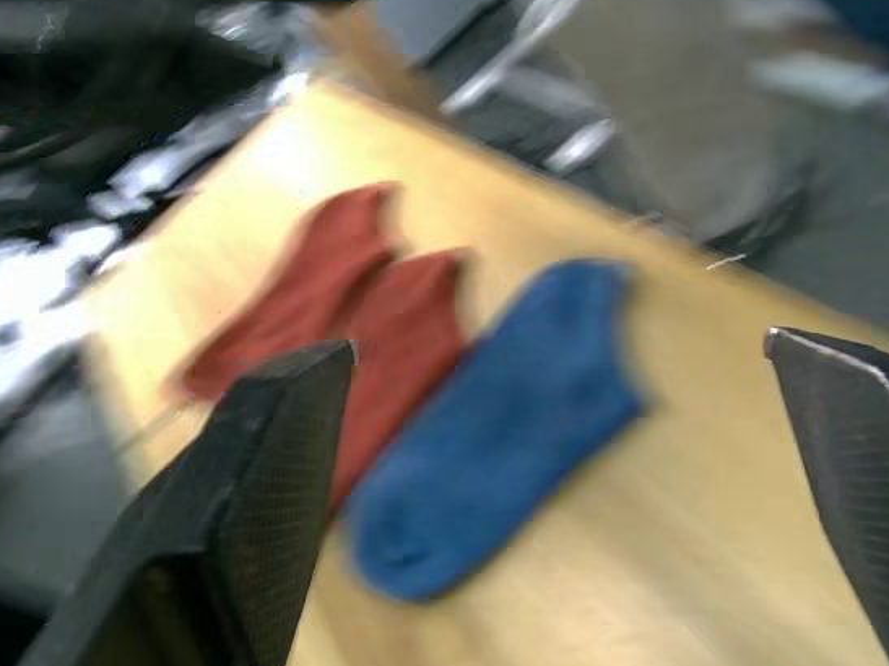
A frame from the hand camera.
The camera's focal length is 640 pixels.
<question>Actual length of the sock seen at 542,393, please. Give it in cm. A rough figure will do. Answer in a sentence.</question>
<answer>The physical length of the sock seen at 542,393 comes to roughly 15 cm.</answer>
